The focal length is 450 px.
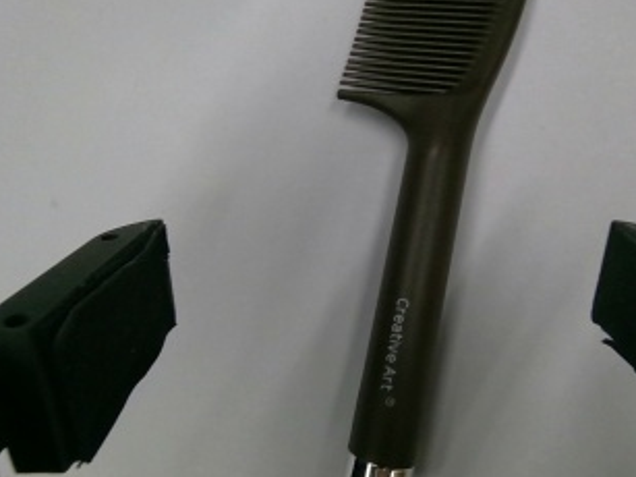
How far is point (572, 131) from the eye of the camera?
0.439 feet

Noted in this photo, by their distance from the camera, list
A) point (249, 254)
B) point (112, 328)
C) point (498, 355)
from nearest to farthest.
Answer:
point (112, 328)
point (498, 355)
point (249, 254)

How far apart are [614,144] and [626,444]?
89 mm

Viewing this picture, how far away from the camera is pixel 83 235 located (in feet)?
0.549

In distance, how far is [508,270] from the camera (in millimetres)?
134

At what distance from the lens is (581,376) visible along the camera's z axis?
0.126 m

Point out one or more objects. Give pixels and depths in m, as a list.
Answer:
- handle (421, 276): 0.125 m

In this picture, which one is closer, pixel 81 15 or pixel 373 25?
pixel 373 25

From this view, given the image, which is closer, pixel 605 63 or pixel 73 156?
pixel 605 63

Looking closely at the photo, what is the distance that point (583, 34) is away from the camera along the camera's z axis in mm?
136

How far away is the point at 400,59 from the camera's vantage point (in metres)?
0.141

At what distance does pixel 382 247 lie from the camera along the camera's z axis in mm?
143

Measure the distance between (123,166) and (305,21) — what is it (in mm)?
83

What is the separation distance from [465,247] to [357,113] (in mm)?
57

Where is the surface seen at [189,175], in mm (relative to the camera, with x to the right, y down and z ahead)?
(-44, -22, 161)

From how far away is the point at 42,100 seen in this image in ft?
0.583

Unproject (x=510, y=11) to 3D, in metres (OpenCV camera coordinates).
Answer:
(0.061, -0.071, 0.136)

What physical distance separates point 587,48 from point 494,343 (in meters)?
0.098
